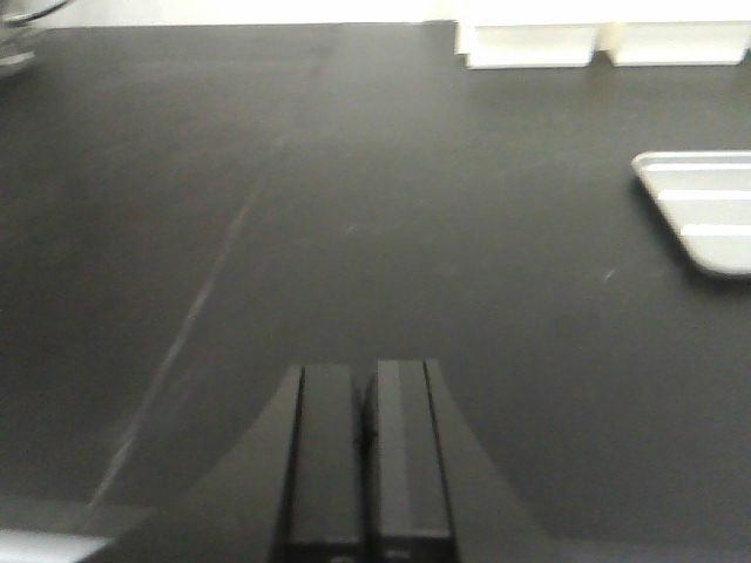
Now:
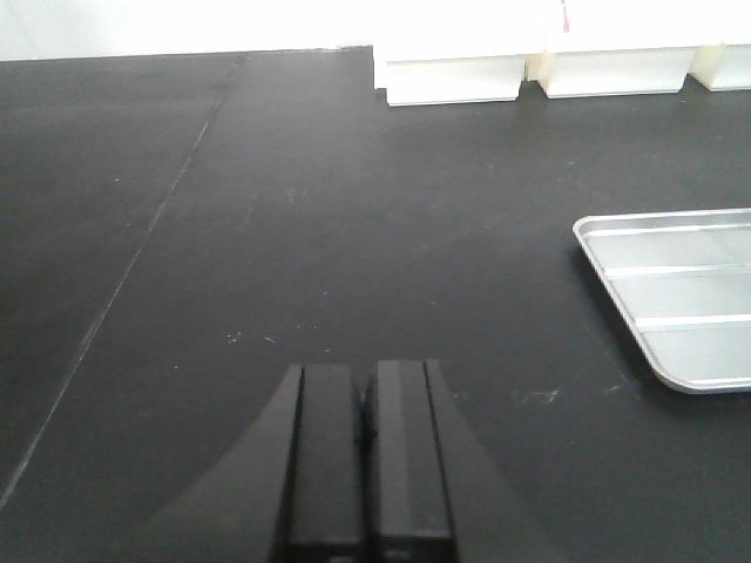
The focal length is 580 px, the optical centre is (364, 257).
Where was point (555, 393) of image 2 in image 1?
[610, 274]
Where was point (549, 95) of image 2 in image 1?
[617, 63]
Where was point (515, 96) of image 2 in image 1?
[586, 63]
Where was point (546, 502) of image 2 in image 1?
[598, 338]
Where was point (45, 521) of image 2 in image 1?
[223, 327]
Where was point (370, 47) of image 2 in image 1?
[452, 21]
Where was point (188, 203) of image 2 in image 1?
[302, 136]
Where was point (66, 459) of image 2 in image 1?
[233, 293]
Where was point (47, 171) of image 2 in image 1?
[184, 110]
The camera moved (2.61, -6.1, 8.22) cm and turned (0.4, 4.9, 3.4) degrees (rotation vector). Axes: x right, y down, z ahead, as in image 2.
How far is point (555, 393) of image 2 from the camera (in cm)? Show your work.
Same point in image 1: (610, 274)
Lens distortion: small
Without the rotation = (610, 274) rotated by (-0.4, -4.9, -3.4) degrees = (554, 265)
Parallax in y = 265 - 393 = -128 px
Pixels from centre = 265 - 257 = 8 px
Depth = (focal length * move down - pixels from centre * move ahead) / parallax = (580 * (-6.1) - 8 * 8.22) / (-128) = (-3538 - 65.76) / (-128) = -3603.76 / (-128) = 28.2 cm
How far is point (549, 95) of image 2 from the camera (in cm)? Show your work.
Same point in image 1: (617, 63)
Lens distortion: small
Without the rotation = (617, 63) rotated by (-0.4, -4.9, -3.4) degrees = (548, 61)
Parallax in y = 61 - 95 = -34 px
Pixels from centre = 61 - 257 = -196 px
Depth = (focal length * move down - pixels from centre * move ahead) / parallax = (580 * (-6.1) - (-196) * 8.22) / (-34) = (-3538 - (-1611.12)) / (-34) = -1926.88 / (-34) = 56.7 cm
